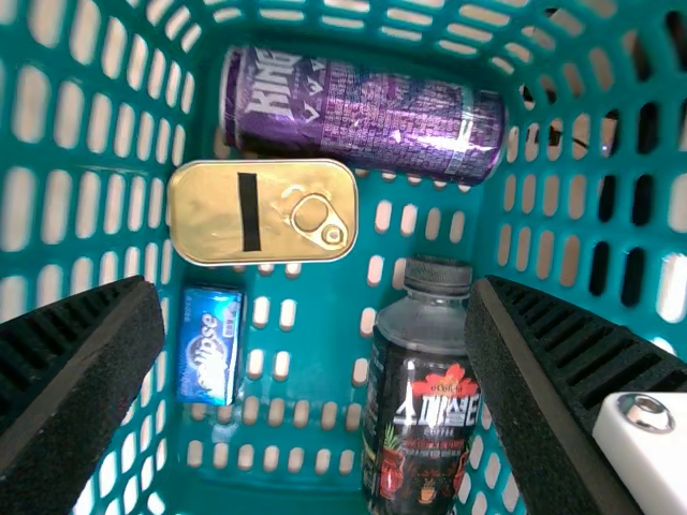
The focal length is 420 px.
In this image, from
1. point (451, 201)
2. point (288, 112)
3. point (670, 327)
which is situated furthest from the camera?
point (451, 201)

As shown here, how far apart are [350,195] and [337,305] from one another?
91mm

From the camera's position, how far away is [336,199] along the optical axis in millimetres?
231

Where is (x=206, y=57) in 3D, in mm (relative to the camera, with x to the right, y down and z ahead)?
(-79, -112, 240)

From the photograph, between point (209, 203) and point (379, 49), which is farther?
point (379, 49)

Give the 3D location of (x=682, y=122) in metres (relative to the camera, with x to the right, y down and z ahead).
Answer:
(0.131, -0.050, 0.160)

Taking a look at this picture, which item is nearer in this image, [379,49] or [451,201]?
[379,49]

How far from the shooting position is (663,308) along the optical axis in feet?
0.527

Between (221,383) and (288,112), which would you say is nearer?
(288,112)

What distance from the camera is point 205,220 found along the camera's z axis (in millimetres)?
223

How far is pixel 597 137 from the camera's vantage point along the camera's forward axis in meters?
0.199

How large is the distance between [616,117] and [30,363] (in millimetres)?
234

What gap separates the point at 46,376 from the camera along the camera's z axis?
0.076m

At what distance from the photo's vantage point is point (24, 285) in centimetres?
13.3

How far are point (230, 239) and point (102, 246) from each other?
2.59 inches

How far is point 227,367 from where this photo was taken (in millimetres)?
264

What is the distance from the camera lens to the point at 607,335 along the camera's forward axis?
8.7cm

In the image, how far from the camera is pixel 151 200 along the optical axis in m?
0.211

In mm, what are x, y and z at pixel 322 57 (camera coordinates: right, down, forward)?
(-11, -104, 224)

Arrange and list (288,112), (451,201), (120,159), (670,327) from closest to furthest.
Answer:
(670,327) → (120,159) → (288,112) → (451,201)

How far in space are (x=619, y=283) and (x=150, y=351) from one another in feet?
0.607

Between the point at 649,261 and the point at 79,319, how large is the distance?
19.8cm
